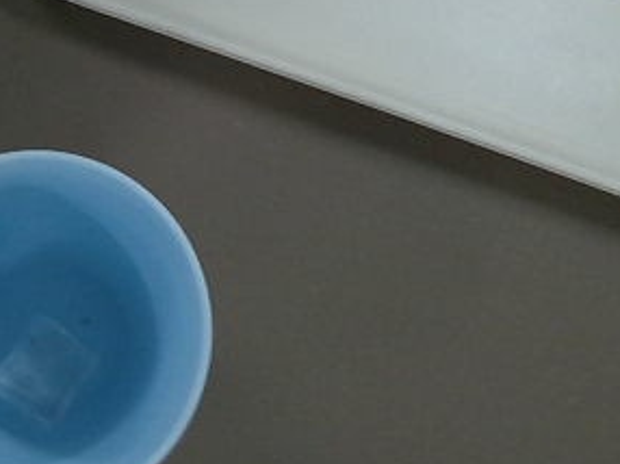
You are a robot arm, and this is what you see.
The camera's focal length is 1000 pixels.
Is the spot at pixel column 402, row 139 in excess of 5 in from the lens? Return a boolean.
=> True
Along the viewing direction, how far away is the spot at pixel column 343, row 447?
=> Approx. 12.0 in.
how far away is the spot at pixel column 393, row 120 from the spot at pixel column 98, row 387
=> Approx. 4.9 in.
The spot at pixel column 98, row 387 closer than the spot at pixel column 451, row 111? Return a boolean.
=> True
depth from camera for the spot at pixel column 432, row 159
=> Approx. 12.7 in.
